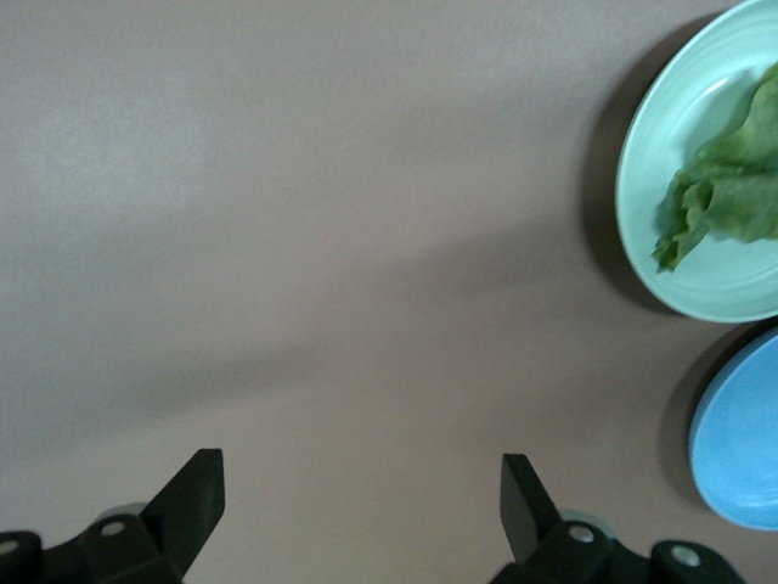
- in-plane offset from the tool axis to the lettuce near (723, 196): 21.5 centimetres to the right; 11.3 centimetres up
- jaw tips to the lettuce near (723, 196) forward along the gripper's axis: 13.6 centimetres
